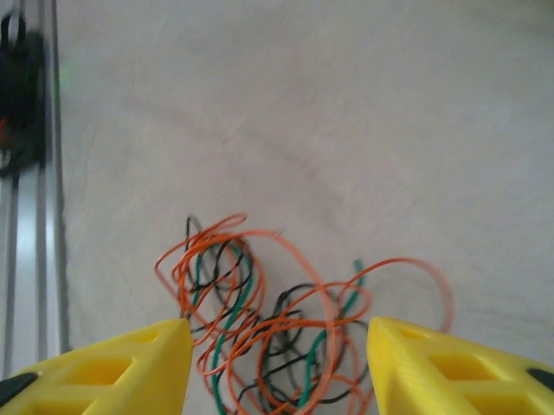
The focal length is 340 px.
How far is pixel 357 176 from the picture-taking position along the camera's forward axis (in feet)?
0.739

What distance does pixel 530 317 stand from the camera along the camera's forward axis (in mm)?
170

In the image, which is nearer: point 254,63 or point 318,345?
point 318,345

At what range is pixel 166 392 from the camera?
0.076 m

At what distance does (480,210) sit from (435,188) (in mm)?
27

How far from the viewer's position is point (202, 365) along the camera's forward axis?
0.666 feet

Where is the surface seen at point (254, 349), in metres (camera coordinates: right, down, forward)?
(-0.011, 0.083, 0.200)

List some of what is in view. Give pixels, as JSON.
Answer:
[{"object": "cables", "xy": [277, 328]}]

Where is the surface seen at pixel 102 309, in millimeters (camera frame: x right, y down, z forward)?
(-120, 71, 238)

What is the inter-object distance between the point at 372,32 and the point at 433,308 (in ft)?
0.698

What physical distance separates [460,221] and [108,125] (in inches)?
11.68

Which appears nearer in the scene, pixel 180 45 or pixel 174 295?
pixel 174 295

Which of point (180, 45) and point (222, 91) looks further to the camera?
point (180, 45)

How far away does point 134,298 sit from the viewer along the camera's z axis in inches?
9.23

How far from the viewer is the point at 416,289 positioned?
18.9 centimetres

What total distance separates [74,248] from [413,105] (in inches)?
10.85

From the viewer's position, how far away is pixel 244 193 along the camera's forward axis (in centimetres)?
24.4

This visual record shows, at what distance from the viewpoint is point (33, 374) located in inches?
2.55
